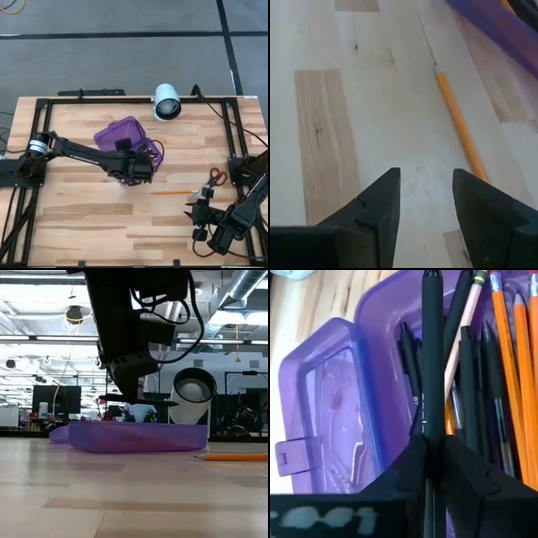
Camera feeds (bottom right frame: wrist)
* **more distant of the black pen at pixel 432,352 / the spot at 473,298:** The spot at 473,298.
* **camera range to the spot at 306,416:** 282 mm.
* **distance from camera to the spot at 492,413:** 159 mm.
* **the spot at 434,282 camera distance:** 92 mm.
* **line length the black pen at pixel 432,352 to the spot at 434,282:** 27 mm.
